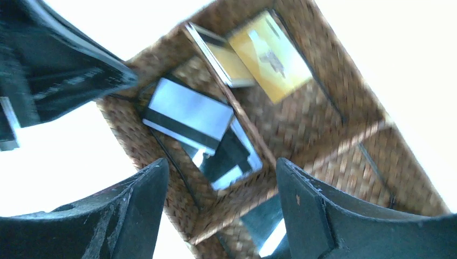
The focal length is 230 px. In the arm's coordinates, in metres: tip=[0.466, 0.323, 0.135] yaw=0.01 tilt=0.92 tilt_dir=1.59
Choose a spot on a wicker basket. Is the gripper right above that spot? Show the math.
Wicker basket: at (327, 129)
Where the gripper would land: (225, 154)
Gap right in the image ≈ 0.112 m
Gap up in the image ≈ 0.028 m
Image right, in the arm's axes = (cos(yaw), sin(yaw)) = (cos(0.01), sin(0.01)) = (1.000, 0.010)
Image up, in the arm's axes = (-sin(yaw), cos(yaw)) = (-0.010, 1.000)
Move = gap right · image right + gap up · image up = 0.112 · (1.000, 0.010) + 0.028 · (-0.010, 1.000) = (0.112, 0.029) m
Goal = tip + move = (0.466, 0.323) + (0.112, 0.029) = (0.578, 0.352) m
Distance to move = √(0.112² + 0.029²) = 0.116 m
Lined up (within 0.02 m)? 0.116 ≥ 0.02, so no
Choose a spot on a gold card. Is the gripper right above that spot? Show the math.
Gold card: at (262, 46)
Where the gripper would land: (225, 154)
Gap right in the image ≈ 0.040 m
Gap up in the image ≈ 0.120 m
Image right, in the arm's axes = (cos(yaw), sin(yaw)) = (cos(0.01), sin(0.01)) = (1.000, 0.010)
Image up, in the arm's axes = (-sin(yaw), cos(yaw)) = (-0.010, 1.000)
Move = gap right · image right + gap up · image up = 0.040 · (1.000, 0.010) + 0.120 · (-0.010, 1.000) = (0.039, 0.120) m
Goal = tip + move = (0.466, 0.323) + (0.039, 0.120) = (0.505, 0.443) m
Distance to move = √(0.039² + 0.120²) = 0.126 m
Lined up (within 0.02 m)? 0.126 ≥ 0.02, so no
